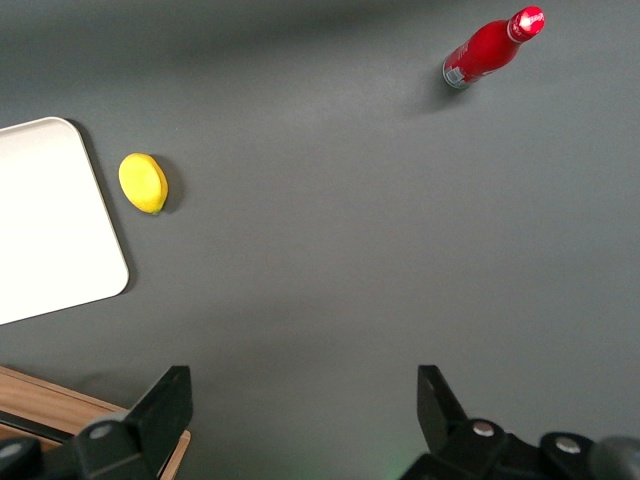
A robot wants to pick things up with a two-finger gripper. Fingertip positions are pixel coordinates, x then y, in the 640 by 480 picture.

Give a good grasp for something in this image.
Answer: [[125, 198], [173, 166]]

